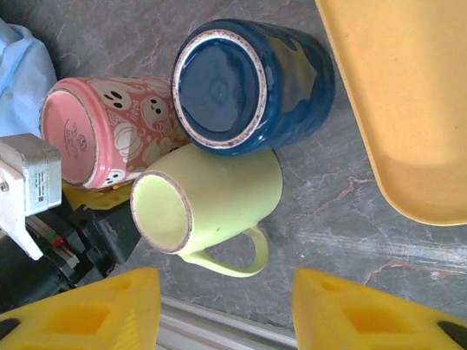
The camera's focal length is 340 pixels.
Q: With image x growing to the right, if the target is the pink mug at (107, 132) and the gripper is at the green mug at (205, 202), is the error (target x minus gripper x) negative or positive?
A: negative
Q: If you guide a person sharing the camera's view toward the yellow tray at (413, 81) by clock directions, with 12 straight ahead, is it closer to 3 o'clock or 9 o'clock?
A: 3 o'clock
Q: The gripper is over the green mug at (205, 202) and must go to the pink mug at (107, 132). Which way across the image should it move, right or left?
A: left
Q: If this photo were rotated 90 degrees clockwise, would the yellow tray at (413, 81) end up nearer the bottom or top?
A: bottom
